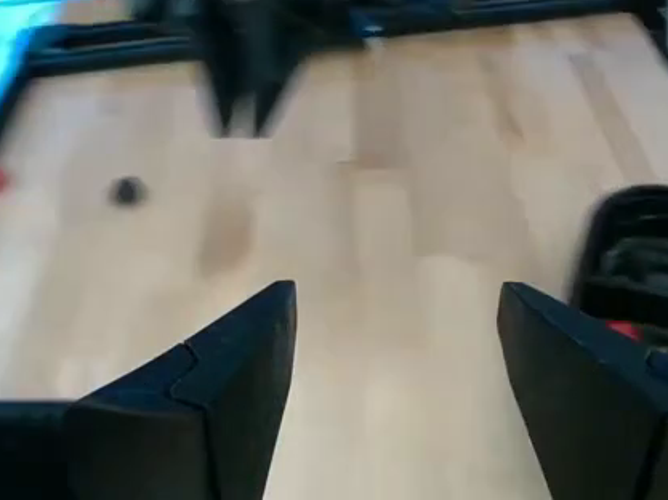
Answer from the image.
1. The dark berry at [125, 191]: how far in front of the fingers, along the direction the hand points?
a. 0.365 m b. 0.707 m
a
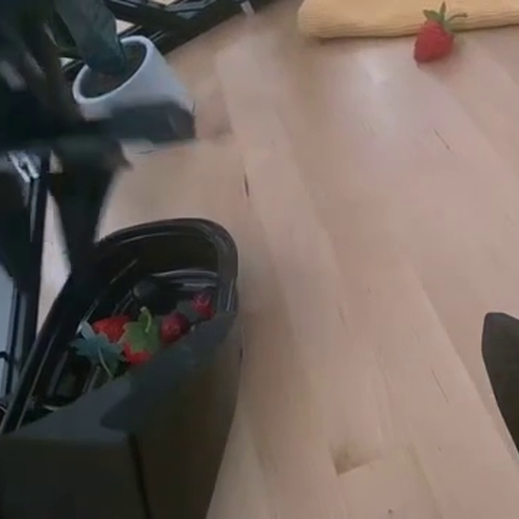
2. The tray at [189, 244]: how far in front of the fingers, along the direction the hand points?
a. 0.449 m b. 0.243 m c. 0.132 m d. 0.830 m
b
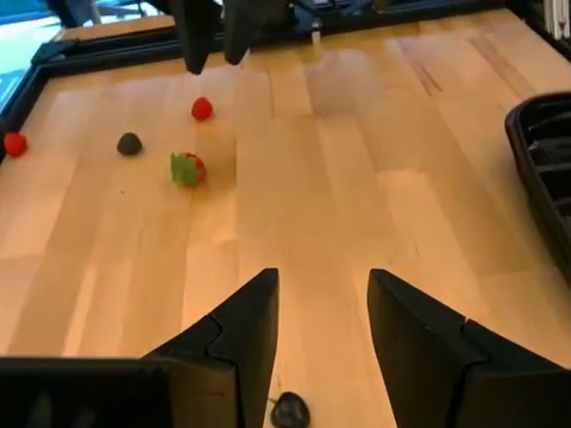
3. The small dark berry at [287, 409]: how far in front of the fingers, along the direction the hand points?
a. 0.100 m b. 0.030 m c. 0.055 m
a
